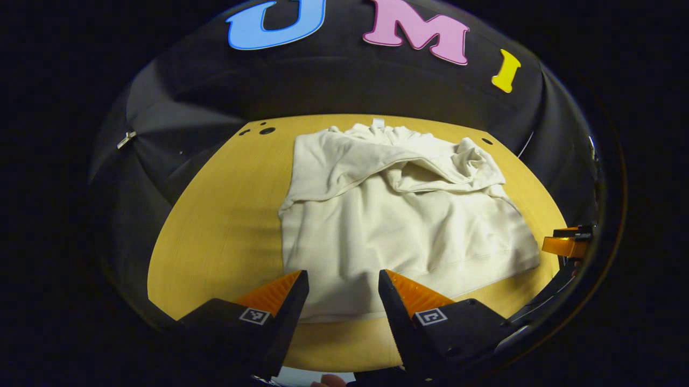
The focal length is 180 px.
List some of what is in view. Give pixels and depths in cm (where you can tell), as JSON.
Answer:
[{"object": "wooden table", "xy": [215, 231], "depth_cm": 22.3}, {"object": "white tag", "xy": [378, 122]}, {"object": "cream long-sleeved garment", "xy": [398, 226], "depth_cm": 22.0}]

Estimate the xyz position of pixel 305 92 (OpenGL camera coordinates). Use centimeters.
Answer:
(-12.4, 38.9, -45.3)

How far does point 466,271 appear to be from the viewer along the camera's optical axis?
0.155m

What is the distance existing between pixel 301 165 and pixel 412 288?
12.07 inches

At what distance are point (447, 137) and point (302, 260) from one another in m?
0.590

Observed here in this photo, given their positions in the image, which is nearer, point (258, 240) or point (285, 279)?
point (285, 279)

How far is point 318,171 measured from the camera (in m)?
0.315

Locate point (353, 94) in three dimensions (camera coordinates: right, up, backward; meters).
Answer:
(0.032, 0.383, -0.474)

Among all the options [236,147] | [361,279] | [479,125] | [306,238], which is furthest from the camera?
[479,125]

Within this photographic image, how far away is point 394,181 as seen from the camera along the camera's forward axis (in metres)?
0.259

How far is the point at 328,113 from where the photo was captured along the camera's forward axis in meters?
0.553

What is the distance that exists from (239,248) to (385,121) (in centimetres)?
57.5

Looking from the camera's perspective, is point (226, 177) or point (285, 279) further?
point (226, 177)

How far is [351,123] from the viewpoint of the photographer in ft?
1.653

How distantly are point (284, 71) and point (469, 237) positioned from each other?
0.628 meters

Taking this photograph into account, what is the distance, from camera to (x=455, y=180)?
0.839 feet

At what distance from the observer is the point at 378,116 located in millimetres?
553

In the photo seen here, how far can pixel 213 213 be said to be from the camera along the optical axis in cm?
25.0
